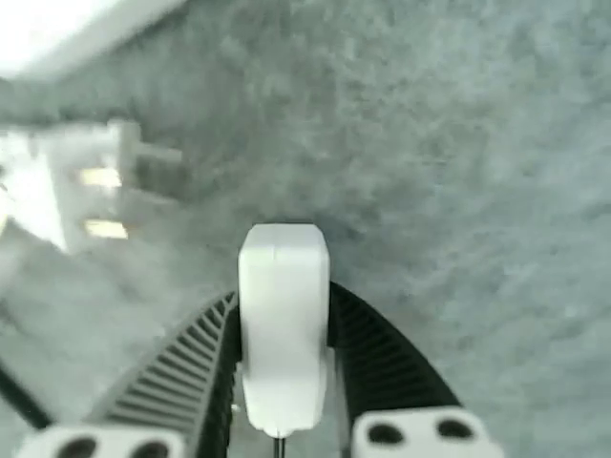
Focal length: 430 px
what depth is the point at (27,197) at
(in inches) roughly 3.9in
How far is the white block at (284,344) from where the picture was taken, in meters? roughly 0.108m
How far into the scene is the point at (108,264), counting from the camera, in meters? roughly 0.126m
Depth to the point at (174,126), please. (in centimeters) roughly 11.8cm
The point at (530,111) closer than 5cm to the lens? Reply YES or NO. NO
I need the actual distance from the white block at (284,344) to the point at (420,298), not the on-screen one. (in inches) roughly 1.8in
